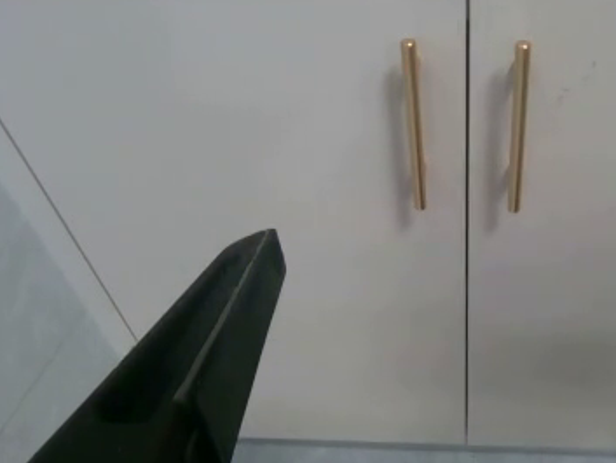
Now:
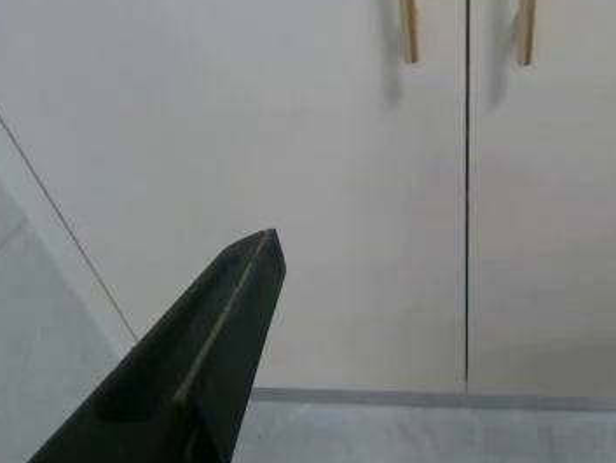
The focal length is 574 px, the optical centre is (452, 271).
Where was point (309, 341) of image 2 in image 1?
[327, 402]
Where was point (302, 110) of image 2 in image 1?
[326, 231]
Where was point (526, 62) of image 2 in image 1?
[515, 204]
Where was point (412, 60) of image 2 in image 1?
[421, 207]
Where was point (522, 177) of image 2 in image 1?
[514, 285]
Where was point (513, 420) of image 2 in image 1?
out of view
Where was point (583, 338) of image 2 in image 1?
[569, 404]
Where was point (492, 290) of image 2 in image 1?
[489, 367]
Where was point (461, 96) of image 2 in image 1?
[462, 226]
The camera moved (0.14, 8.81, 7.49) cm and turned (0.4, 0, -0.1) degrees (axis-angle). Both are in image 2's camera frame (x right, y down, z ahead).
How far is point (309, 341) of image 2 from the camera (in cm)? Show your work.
In image 1: (327, 402)
Lens distortion: small
With the camera's turn undone = (327, 402) rotated by (-0.4, 0, 0.1) degrees = (327, 406)
Disparity in y = 406 - 341 = 65 px
Pixels from centre = 406 - 271 = 135 px
Depth = (focal length * move down - pixels from centre * move ahead) / disparity = (574 * 8.81 - 135 * 7.49) / 65 = (5056.94 - 1011.15) / 65 = 4045.79 / 65 = 62.2 cm
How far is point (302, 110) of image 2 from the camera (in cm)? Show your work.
In image 1: (326, 231)
Lens distortion: small
With the camera's turn undone = (326, 231) rotated by (-0.4, 0, 0.1) degrees = (326, 235)
Disparity in y = 235 - 110 = 125 px
Pixels from centre = 235 - 271 = -36 px
Depth = (focal length * move down - pixels from centre * move ahead) / disparity = (574 * 8.81 - (-36) * 7.49) / 125 = (5056.94 - (-269.64)) / 125 = 5326.58 / 125 = 42.6 cm
